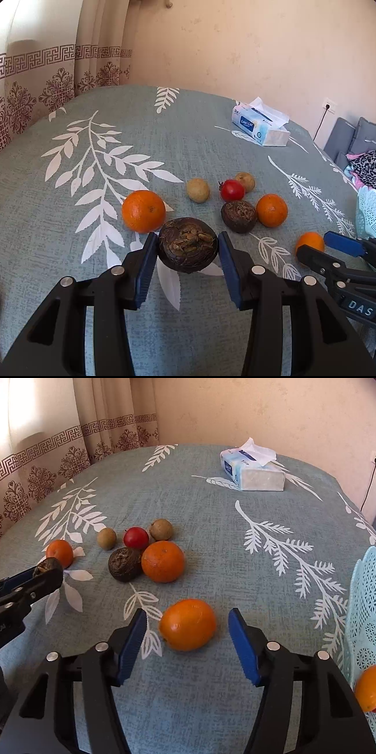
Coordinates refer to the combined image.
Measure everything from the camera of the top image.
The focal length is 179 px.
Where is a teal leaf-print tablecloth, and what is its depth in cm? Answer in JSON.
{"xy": [45, 231], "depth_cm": 12.9}
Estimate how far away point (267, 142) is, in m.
0.343
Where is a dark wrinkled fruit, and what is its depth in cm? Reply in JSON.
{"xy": [188, 243], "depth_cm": 10.6}
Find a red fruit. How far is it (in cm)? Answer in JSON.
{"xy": [231, 190], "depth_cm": 19.8}
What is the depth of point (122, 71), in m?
0.810
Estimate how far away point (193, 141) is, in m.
0.297
